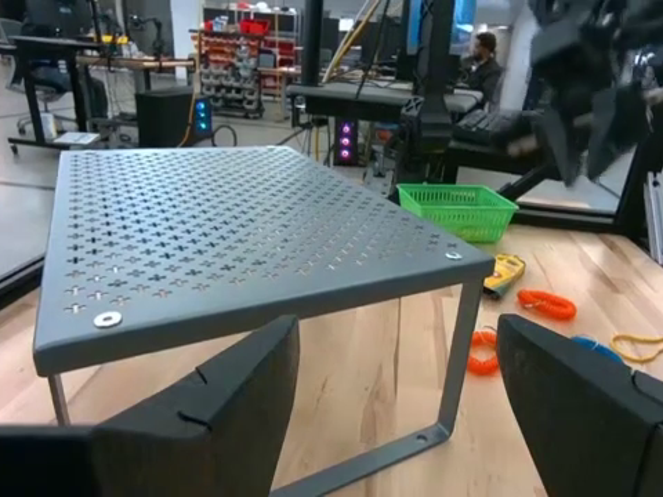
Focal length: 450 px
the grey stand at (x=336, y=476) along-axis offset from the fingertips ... 108 millimetres
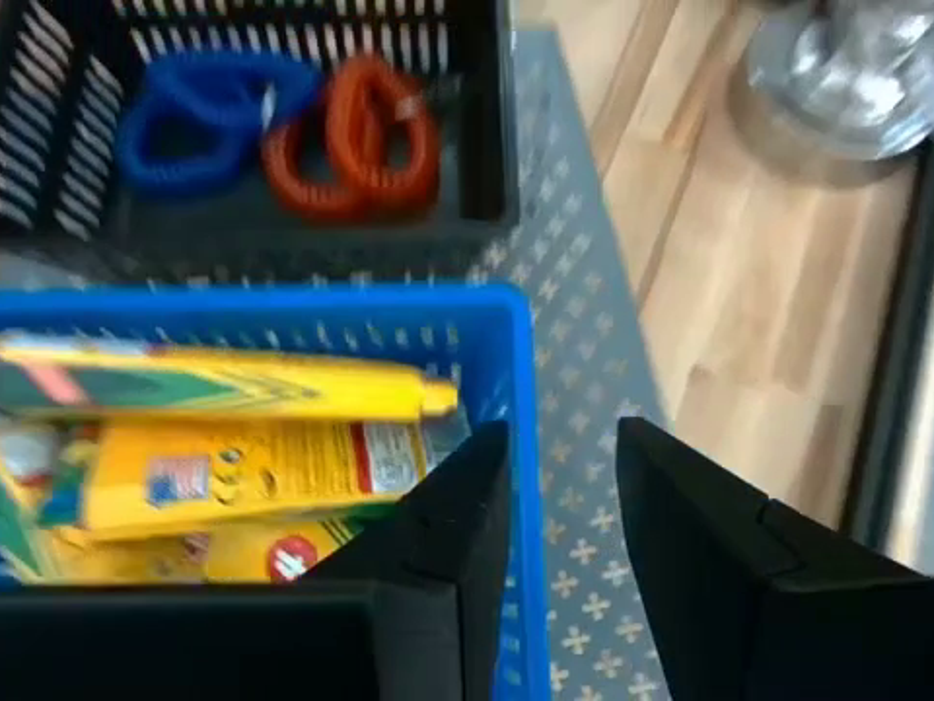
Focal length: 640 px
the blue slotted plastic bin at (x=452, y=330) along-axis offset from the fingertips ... 68 millimetres
